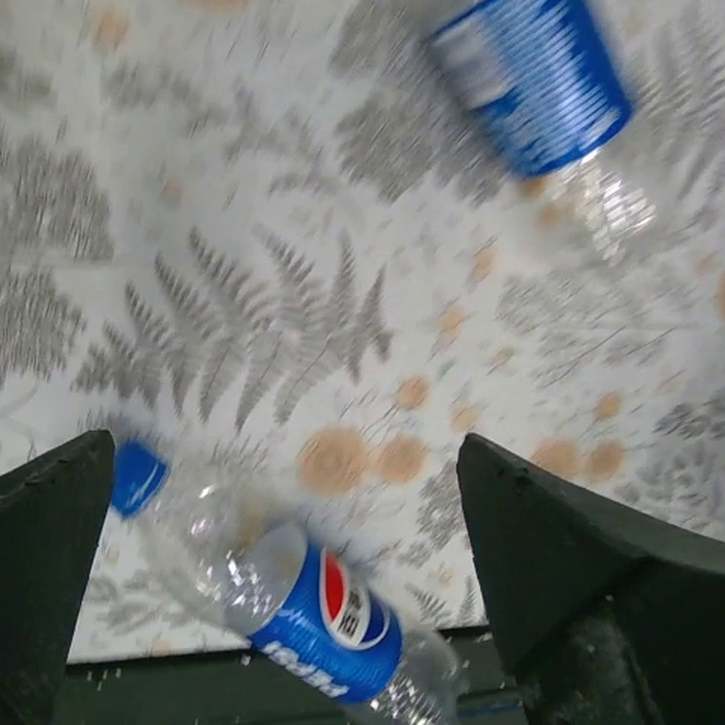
Query: which way does the blue cap at 141,472 need to move to get to the Pepsi label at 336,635? left or right?
Result: right
Query: which way do i move the gripper sideways to get away from the bottle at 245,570?
Result: right
Query: Taking the blue cap at 141,472 as the starting point, is the Pepsi label up or down in the frame?
Result: down
